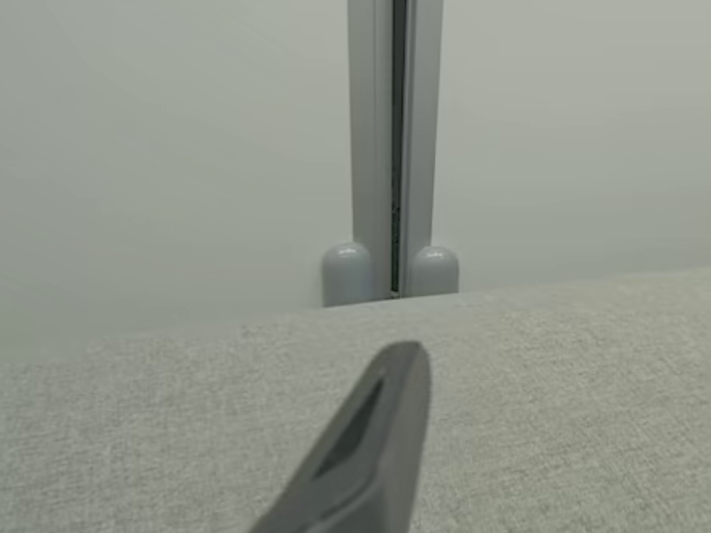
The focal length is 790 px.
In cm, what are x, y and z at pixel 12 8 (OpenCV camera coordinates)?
(-19.4, -15.1, 54.4)

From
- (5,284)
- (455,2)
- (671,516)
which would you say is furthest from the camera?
(5,284)

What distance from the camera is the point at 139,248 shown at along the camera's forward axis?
24.79 inches

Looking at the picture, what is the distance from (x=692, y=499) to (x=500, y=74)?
0.438 metres

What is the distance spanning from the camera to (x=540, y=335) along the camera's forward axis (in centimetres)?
30.8

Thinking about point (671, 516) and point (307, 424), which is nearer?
point (671, 516)

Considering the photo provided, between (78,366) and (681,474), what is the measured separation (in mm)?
206

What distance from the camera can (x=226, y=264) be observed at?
0.647 metres

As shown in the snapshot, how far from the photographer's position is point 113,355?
1.021 feet

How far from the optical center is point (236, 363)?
302 millimetres

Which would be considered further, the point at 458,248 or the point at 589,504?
the point at 458,248

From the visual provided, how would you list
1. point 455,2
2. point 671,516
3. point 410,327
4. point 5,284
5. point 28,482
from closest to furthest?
point 671,516
point 28,482
point 410,327
point 455,2
point 5,284

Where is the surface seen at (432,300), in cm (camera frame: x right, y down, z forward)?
(3.4, 1.5, 35.5)

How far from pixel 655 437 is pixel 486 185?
41.6 cm

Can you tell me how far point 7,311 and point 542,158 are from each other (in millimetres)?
398

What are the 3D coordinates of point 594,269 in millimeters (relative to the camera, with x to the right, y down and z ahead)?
(209, 1, 689)

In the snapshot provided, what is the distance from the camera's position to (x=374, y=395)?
96 millimetres

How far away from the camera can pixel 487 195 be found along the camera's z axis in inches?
25.18

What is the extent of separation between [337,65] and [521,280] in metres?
0.233

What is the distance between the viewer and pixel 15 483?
245mm

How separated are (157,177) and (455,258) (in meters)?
0.224

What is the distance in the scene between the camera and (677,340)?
29.7 cm

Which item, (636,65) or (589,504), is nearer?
(589,504)
